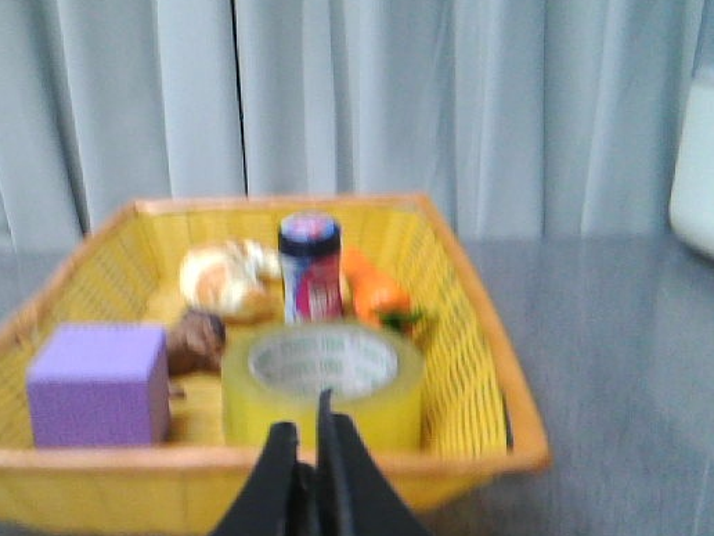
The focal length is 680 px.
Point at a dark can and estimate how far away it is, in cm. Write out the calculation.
Pixel: (309, 234)
Edges: (283, 268), (338, 266)
Size in pixels = √((338 − 283)² + (268 − 266)²) = 55 px
True size ≈ 4.2 cm
Distance from the camera = focal length × true size / size in pixels = 680 × 4.2 / 55 = 51.9 cm
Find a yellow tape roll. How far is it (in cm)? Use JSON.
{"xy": [278, 369], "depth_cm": 40.7}
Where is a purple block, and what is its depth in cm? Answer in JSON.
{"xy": [100, 376], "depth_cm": 34.5}
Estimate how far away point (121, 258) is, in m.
0.582
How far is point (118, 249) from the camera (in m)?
0.585
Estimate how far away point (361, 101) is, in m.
0.734
